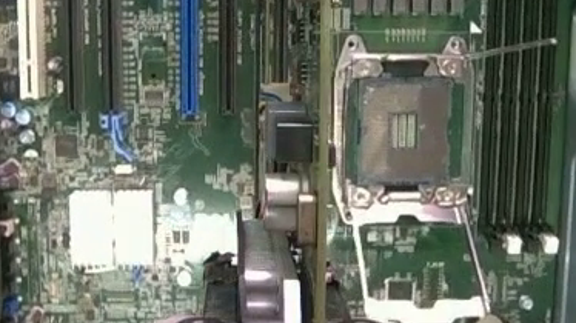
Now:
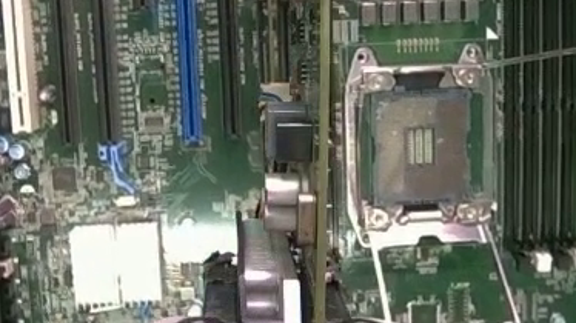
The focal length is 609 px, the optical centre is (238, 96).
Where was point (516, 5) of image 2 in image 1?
[499, 1]
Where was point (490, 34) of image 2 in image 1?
[474, 28]
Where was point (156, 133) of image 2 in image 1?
[155, 106]
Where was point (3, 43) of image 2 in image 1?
[16, 14]
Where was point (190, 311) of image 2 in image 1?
[179, 276]
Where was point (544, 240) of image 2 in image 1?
[516, 225]
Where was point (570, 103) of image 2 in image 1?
[546, 96]
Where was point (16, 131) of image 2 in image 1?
[23, 97]
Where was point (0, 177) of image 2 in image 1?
[6, 141]
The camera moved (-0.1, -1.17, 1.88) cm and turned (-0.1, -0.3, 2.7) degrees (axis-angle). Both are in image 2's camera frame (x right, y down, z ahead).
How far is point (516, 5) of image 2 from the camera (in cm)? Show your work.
Match in image 1: (499, 1)
Lens distortion: small
With the camera's turn undone = (499, 1) rotated by (0.1, 0.3, -2.7) degrees = (498, -13)
Disparity in x = 498 − 516 = -18 px
Pixels from centre = 498 − 238 = 260 px
Depth = (focal length × move right − pixels from centre × move ahead) ÷ disparity = (609 × (-0.1) − 260 × 1.88) ÷ (-18) = (-60.9 − 488.8) ÷ (-18) = -549.7 ÷ (-18) = 30.5 cm
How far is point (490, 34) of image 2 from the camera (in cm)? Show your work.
Match in image 1: (474, 28)
Lens distortion: small
With the camera's turn undone = (474, 28) rotated by (0.1, 0.3, -2.7) degrees = (474, 16)
Disparity in y = 16 − 34 = -18 px
Pixels from centre = 16 − 96 = -80 px
Depth = (focal length × move down − pixels from centre × move ahead) ÷ disparity = (609 × (-1.17) − (-80) × 1.88) ÷ (-18) = (-712.53 − (-150.4)) ÷ (-18) = -562.13 ÷ (-18) = 31.2 cm
